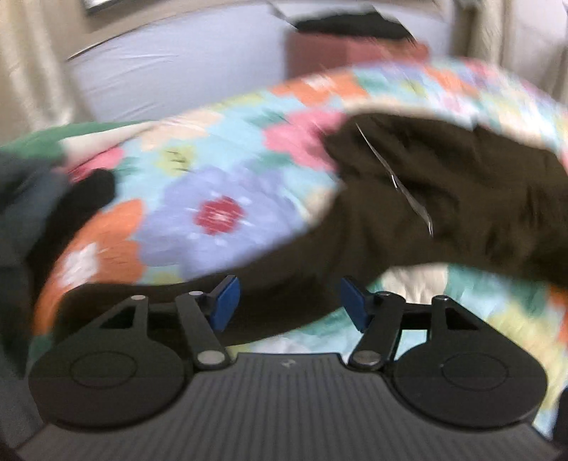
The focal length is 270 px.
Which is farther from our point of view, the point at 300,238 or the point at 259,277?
the point at 300,238

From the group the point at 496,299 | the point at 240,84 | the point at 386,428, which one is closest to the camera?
the point at 386,428

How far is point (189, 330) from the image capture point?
0.070 meters

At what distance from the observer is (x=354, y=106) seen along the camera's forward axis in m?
0.407

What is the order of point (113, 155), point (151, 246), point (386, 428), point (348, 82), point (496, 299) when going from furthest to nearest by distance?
point (348, 82) → point (113, 155) → point (151, 246) → point (496, 299) → point (386, 428)

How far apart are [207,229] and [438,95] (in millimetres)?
505

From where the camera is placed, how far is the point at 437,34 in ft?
3.293

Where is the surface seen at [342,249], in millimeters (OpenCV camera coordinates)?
(45, 24, 211)

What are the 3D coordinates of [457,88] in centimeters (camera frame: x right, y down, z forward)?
(40.0, -31.0, 47.1)

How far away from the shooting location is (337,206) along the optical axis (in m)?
0.239

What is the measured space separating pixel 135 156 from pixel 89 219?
11.5 cm

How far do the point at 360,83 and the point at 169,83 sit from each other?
0.551 m

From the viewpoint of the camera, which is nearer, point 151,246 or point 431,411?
point 431,411

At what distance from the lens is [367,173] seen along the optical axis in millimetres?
269

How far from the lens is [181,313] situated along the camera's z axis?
3.14 inches

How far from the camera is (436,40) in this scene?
1030 millimetres

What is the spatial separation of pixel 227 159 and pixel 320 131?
136 millimetres

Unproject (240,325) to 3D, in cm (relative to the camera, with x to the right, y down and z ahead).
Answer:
(-3.3, 7.4, 17.5)

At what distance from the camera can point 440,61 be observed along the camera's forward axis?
0.621 m

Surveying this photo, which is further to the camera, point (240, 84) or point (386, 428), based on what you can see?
point (240, 84)

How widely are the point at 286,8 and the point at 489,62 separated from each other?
1.086 m

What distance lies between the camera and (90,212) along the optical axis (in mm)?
249

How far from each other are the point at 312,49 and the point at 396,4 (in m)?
0.612
